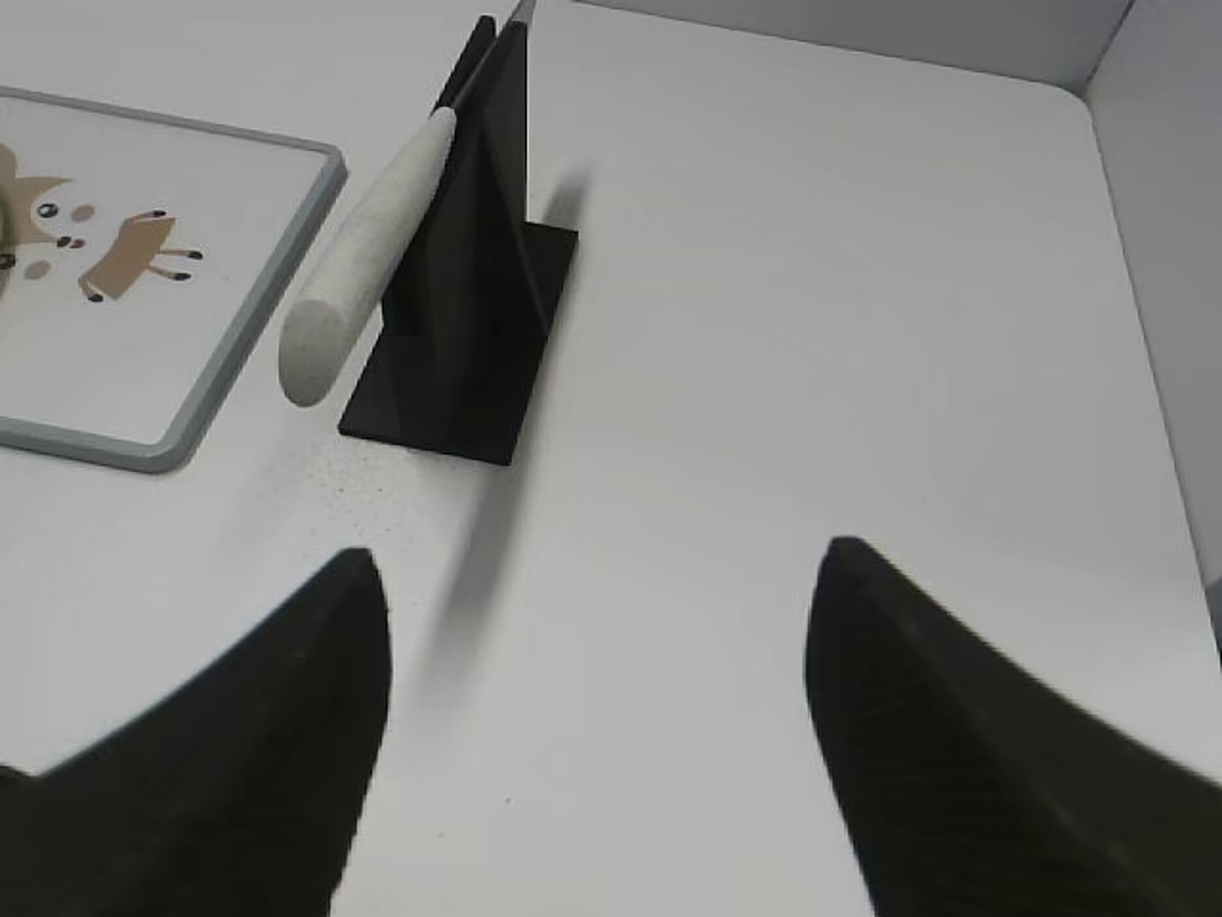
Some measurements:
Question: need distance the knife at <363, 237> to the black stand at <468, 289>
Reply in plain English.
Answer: A straight line from the knife at <363, 237> to the black stand at <468, 289> would be 116 mm long.

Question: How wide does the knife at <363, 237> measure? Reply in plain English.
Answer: A gripper closing on the knife at <363, 237> needs an opening of about 19 mm.

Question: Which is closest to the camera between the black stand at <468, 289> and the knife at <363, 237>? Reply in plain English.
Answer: Of the two, the black stand at <468, 289> and the knife at <363, 237>, the one nearest the camera is the knife.

